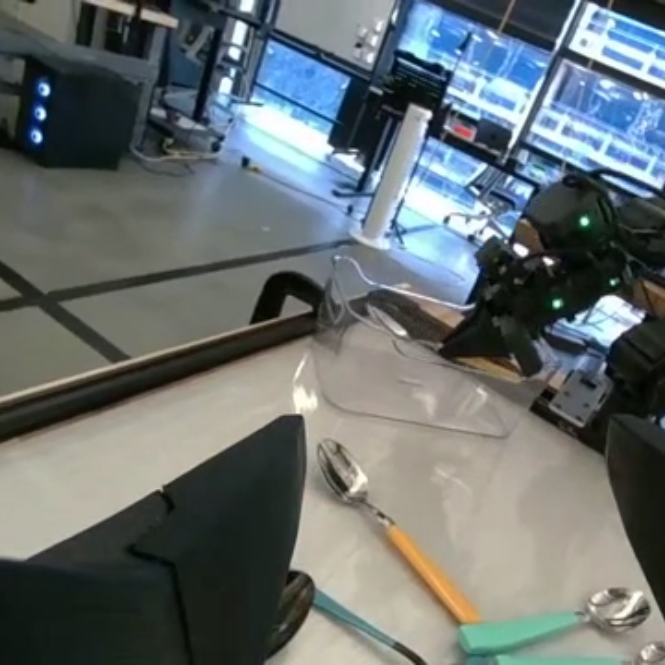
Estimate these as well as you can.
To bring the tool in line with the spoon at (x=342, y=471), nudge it left.
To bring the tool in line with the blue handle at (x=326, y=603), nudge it left.
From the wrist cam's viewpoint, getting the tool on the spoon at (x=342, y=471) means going down.
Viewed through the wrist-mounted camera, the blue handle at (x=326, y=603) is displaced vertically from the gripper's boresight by 24.0 centimeters down.
